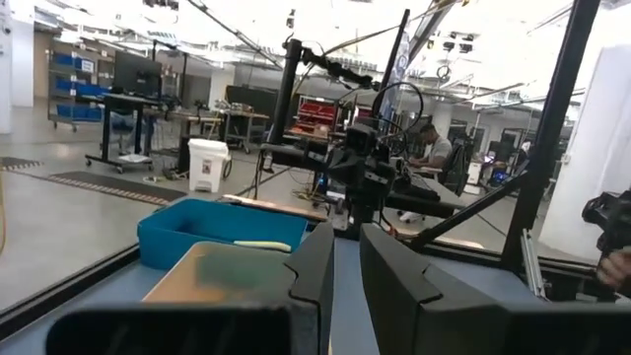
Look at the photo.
How far away does pixel (465,26) sit from the point where this was shot? Measure in m.
About 4.62 meters

What's the extra depth of pixel (216,157) beyond pixel (294,159)? Measure in m.
About 2.56 meters

Camera distance of pixel (123,35)? Measure in m.
About 5.06 meters

Is pixel (219,84) in excess of 10 meters from the lens?
No

